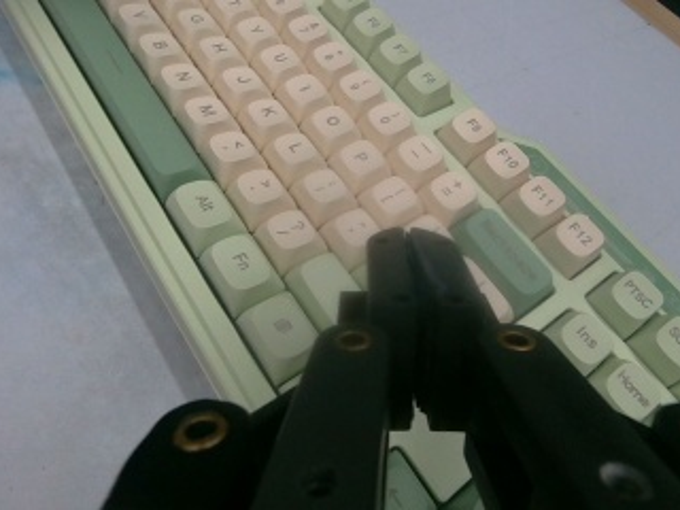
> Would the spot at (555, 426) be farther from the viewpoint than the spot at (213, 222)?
No.
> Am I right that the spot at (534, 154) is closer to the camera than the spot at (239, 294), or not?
No.
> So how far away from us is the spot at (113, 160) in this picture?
Roughly 15.8 cm.
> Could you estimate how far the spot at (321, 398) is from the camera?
Roughly 6.2 cm.
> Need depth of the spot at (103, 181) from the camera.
Roughly 16.2 cm.
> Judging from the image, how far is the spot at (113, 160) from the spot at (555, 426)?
Roughly 15.4 cm.
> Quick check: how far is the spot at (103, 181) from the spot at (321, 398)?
Roughly 13.4 cm.
